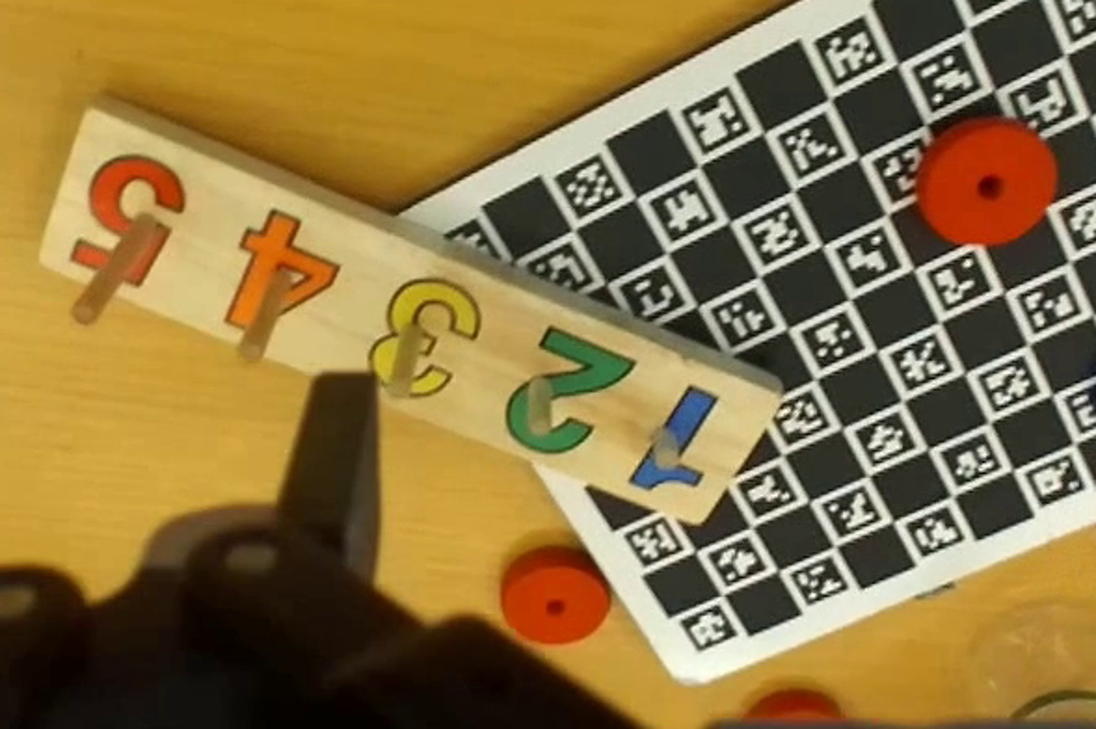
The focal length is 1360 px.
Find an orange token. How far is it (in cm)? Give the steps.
Location: (985, 173)
Endpoints: (916, 181), (1055, 181)
Size in the image = 1055 - 916 = 139 px
Actual size ≈ 3.8 cm
Distance = focal length * actual size / size in the image = 1360 * 3.8 / 139 = 37.2 cm
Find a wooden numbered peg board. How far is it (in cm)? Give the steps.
Location: (365, 279)
Endpoints: (63, 176), (743, 460)
Size in the image = sqrt((743 - 63)^2 + (460 - 176)^2) = 737 px
Actual size ≈ 21.4 cm
Distance = focal length * actual size / size in the image = 1360 * 21.4 / 737 = 39.5 cm
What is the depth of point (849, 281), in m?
0.399
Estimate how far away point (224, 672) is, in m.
0.109
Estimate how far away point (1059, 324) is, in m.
0.403
